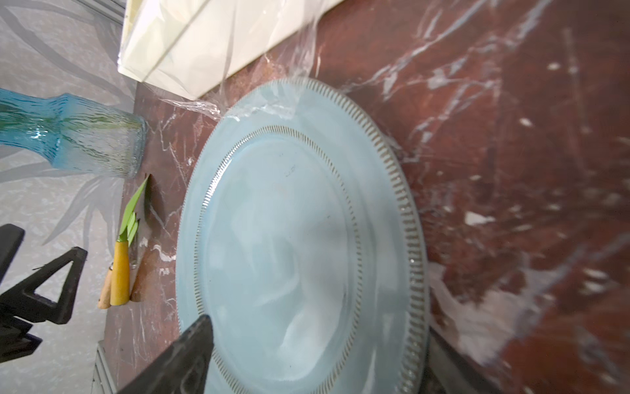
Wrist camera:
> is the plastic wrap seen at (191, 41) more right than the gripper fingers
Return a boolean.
False
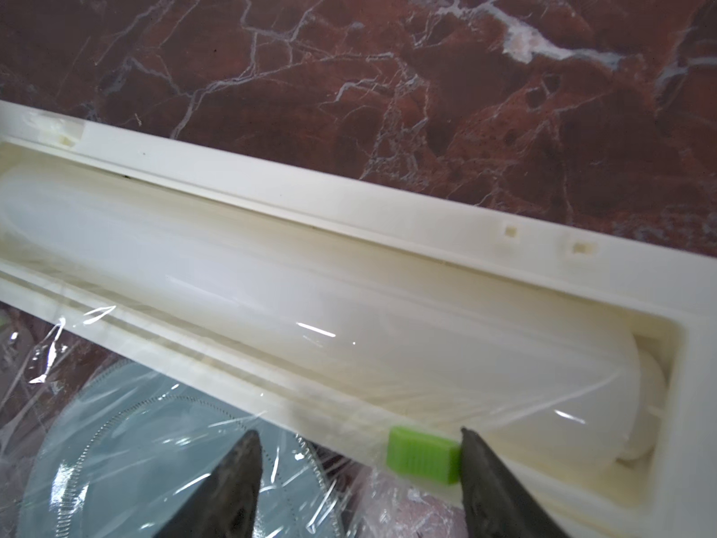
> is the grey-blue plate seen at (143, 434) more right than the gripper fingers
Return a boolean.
False
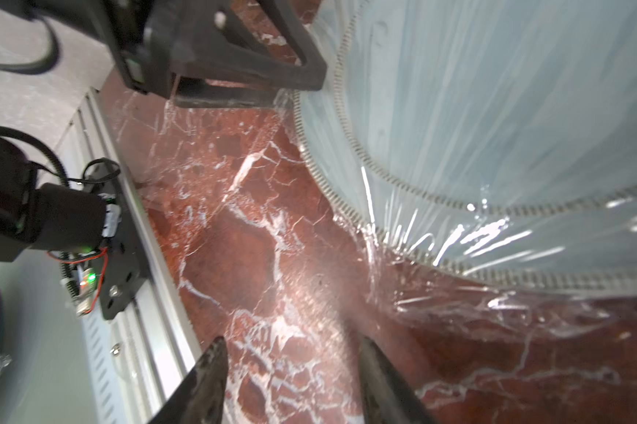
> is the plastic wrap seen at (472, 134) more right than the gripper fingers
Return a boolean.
True
